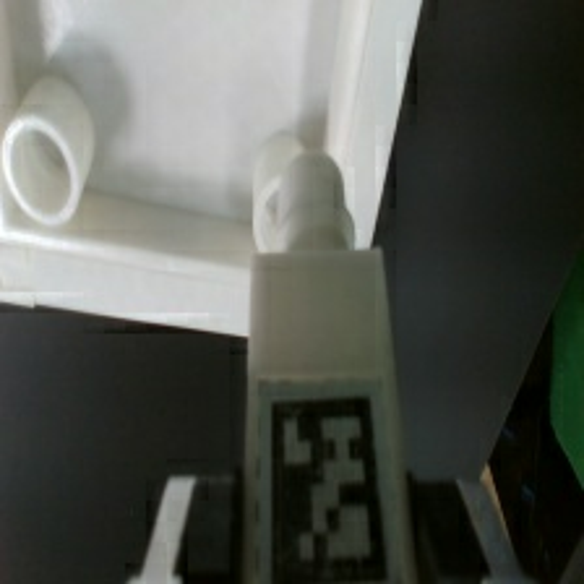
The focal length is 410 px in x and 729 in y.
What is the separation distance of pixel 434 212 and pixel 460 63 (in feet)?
0.17

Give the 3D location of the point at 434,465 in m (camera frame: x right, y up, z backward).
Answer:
(0.111, -0.081, -0.332)

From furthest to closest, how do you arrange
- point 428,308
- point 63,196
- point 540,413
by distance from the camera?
point 540,413
point 428,308
point 63,196

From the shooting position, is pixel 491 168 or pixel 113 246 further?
pixel 491 168

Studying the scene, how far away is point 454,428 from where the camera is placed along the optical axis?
12.54 inches

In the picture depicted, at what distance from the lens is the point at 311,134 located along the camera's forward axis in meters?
0.22

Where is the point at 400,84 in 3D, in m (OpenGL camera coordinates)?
(0.047, 0.051, -0.186)

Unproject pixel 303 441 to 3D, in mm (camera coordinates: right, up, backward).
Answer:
(1, -16, -78)

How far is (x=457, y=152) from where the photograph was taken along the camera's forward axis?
0.23 m

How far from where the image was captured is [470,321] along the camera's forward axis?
0.917ft

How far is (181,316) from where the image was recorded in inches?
8.77

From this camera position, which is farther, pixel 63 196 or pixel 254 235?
pixel 254 235

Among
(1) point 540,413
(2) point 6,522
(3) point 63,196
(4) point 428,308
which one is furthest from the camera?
(1) point 540,413

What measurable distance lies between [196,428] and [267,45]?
16.6cm

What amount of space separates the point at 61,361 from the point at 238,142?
14.5 centimetres

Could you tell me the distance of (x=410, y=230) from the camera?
0.25 metres

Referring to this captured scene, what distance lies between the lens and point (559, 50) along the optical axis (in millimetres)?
215

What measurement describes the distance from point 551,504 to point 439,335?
1.01m

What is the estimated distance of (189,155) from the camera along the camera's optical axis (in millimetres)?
218

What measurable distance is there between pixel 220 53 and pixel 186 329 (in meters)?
0.11

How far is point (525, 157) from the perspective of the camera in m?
0.24

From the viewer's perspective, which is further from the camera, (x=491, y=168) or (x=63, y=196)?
(x=491, y=168)

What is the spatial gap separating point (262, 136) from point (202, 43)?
0.04m
